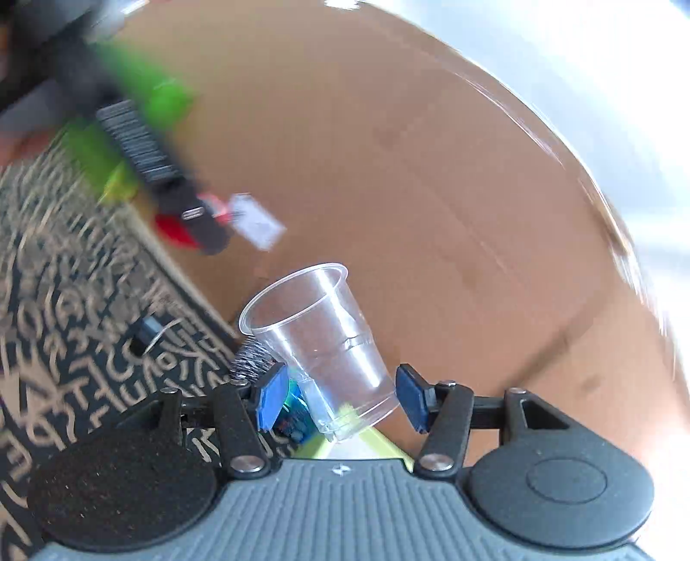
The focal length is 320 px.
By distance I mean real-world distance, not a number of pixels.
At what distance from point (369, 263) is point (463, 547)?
365 mm

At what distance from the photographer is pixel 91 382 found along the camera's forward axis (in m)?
0.21

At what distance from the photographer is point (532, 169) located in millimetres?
319

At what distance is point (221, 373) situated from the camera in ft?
1.19

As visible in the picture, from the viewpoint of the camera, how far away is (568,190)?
312 mm

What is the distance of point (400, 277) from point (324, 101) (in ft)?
0.82

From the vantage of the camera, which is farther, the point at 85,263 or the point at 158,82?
the point at 158,82

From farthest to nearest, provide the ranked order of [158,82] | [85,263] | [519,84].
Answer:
[519,84] → [158,82] → [85,263]

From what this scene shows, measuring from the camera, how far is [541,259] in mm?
341

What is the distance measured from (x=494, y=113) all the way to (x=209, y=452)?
0.49 meters

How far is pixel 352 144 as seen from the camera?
363 mm

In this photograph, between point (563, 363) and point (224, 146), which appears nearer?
point (563, 363)

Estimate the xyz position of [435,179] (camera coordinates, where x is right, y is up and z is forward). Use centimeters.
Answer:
(10.7, 13.6, 35.1)

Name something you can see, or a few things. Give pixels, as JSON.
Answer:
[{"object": "clear plastic cup", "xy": [319, 341]}, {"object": "black patterned rug", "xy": [64, 302]}]

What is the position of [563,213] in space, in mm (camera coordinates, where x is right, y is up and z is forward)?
(272, 101, 321)

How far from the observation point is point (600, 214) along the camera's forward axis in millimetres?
306

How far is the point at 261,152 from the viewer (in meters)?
0.39

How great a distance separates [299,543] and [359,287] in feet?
1.21
